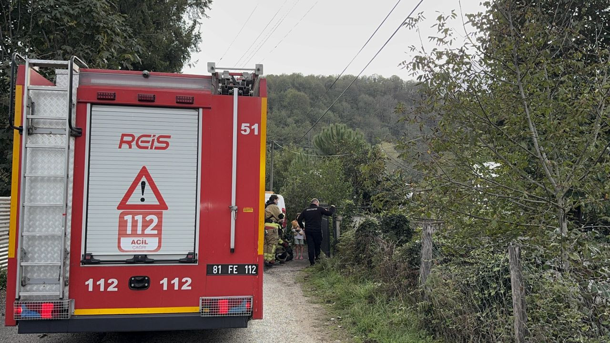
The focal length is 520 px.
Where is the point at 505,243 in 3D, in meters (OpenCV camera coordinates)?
(1.94, 0.69, 4.99)

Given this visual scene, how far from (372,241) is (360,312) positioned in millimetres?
2791

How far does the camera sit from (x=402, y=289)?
779cm

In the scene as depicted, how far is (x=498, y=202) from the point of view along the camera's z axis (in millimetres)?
4961

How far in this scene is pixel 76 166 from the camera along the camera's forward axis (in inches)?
205

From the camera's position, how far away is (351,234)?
11.8m

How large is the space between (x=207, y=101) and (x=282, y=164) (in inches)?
1349

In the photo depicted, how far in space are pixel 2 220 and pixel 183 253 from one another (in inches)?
276

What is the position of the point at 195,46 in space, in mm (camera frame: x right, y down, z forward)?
(-4571, -5229, 21547)

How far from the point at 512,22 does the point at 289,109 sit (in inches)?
1170

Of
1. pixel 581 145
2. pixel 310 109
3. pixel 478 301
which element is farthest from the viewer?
pixel 310 109

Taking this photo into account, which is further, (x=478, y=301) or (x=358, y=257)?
(x=358, y=257)

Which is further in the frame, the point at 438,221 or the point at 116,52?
the point at 116,52

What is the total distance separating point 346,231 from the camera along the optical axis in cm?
1369

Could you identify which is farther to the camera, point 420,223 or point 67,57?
point 67,57

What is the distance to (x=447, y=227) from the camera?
17.4 ft

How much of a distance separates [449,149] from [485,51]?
1018 mm

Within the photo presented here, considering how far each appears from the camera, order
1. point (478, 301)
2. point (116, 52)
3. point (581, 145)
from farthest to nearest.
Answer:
point (116, 52) → point (478, 301) → point (581, 145)

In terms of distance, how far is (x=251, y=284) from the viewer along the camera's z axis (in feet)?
17.9

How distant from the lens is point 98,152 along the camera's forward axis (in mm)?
5285

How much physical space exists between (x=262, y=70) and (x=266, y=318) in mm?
4039

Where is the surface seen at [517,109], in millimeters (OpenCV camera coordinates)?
(1977, -573, 4789)

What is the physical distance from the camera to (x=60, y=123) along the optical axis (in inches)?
202
